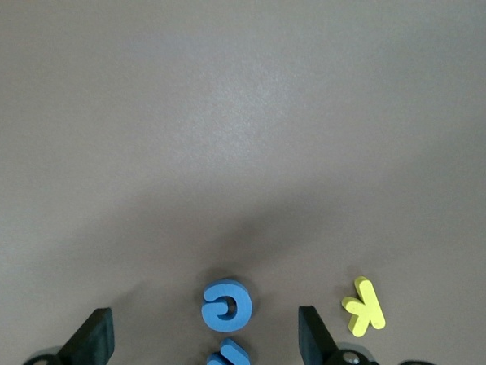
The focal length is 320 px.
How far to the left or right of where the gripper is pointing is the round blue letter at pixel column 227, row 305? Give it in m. Estimate: 0.011 meters right.
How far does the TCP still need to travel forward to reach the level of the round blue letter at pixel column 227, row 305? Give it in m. It's 0.032 meters.
